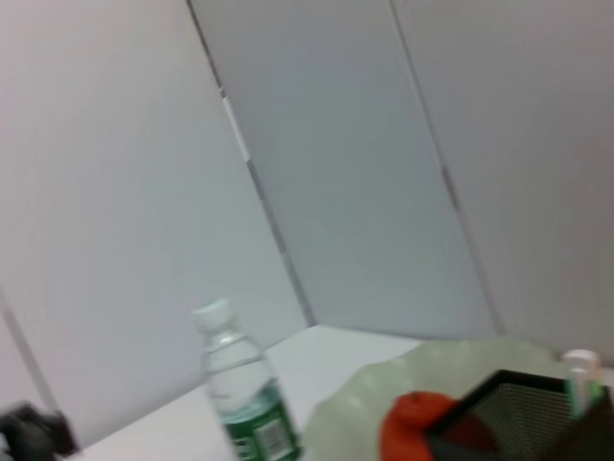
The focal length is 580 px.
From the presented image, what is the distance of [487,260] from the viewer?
2.010ft

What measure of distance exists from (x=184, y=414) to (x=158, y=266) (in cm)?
22.2

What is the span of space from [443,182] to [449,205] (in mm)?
25

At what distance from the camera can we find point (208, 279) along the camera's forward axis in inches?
36.09

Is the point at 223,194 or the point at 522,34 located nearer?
the point at 522,34

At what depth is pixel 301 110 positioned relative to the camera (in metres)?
0.783

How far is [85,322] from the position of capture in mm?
832

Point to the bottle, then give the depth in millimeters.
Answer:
(244, 393), 493 millimeters

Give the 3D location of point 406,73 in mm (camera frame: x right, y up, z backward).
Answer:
(97, 165, -607)

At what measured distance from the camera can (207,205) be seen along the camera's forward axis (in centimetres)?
92.0

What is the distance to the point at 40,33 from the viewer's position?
81.8 cm

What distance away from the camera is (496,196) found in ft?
1.877

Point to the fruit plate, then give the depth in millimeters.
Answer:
[383,385], 563 millimeters

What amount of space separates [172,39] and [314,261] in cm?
40.7

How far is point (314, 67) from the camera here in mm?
728

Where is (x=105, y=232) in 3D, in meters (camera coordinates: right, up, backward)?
(-0.302, -0.002, -0.847)

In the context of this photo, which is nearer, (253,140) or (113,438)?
(113,438)

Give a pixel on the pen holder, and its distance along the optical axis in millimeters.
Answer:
(518, 419), 356 millimeters

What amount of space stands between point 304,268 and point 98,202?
328 mm

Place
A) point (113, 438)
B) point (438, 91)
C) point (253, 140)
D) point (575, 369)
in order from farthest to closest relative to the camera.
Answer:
point (253, 140)
point (113, 438)
point (438, 91)
point (575, 369)
